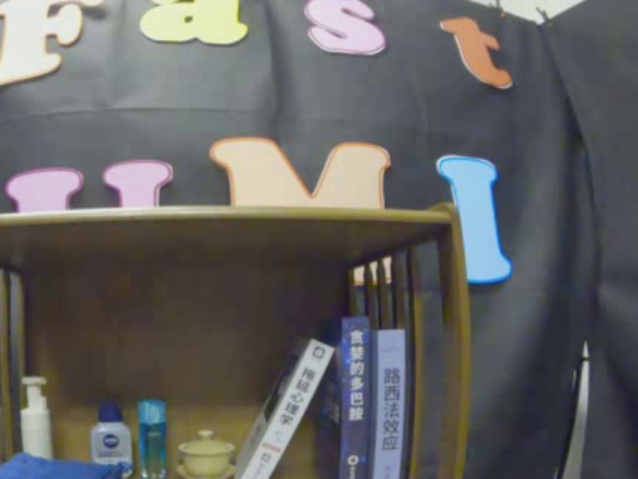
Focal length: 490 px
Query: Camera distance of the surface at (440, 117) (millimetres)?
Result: 1081 millimetres.
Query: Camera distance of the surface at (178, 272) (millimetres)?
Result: 761 millimetres.
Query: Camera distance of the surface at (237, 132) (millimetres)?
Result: 921 millimetres.
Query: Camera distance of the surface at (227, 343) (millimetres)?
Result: 751 millimetres.
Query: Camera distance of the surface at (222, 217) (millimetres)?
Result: 451 millimetres.
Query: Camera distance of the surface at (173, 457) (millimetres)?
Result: 664 millimetres.
